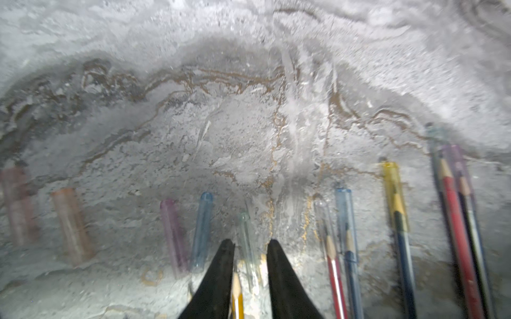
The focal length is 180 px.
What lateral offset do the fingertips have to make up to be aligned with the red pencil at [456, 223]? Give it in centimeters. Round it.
15 centimeters right.
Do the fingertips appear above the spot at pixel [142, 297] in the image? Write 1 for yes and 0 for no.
1.
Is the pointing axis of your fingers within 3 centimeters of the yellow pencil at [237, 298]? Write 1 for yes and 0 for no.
0
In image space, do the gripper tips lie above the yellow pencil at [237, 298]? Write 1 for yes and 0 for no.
1.
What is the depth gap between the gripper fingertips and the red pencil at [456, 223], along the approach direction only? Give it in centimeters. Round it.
3 centimeters.
